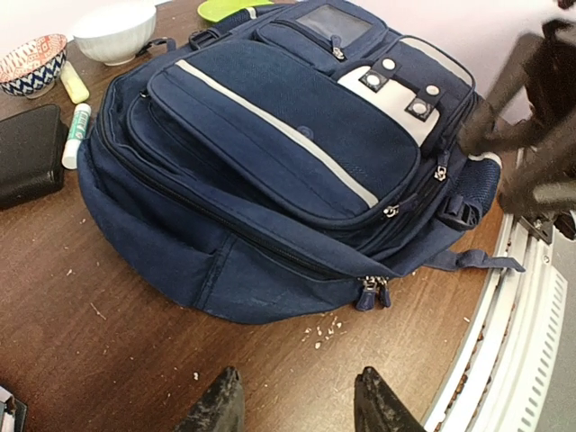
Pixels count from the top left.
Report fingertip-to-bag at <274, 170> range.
13.7 centimeters

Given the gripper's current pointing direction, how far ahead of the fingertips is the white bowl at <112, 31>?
27.7 centimeters

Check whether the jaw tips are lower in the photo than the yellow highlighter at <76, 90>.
yes

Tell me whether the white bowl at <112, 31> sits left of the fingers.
yes

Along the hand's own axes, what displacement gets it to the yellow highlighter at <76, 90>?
left by 27.3 centimeters, up by 12.2 centimeters, forward by 25.8 centimeters

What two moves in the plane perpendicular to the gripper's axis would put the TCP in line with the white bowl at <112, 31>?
left by 22.6 centimeters, up by 18.9 centimeters

